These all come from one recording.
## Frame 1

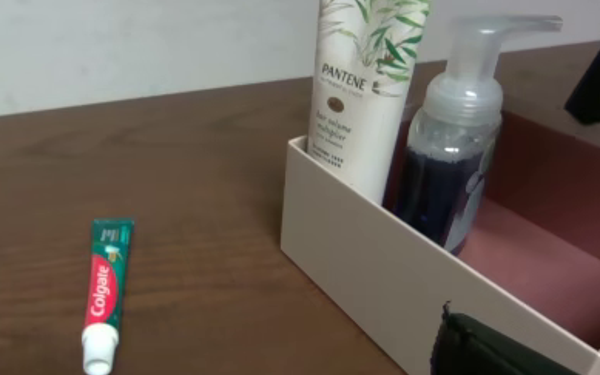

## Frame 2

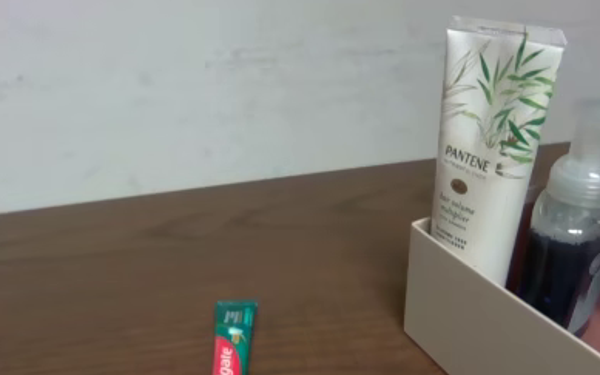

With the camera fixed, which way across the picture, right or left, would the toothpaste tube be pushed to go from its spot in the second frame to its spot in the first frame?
Left.
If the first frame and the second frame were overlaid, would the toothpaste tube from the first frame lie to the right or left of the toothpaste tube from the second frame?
Left.
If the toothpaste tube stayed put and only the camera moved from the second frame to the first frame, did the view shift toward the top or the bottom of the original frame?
The bottom.
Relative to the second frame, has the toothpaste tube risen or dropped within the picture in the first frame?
Risen.
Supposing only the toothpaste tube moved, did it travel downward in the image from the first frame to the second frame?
Yes.
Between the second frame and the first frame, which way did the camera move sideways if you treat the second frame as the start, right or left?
Right.
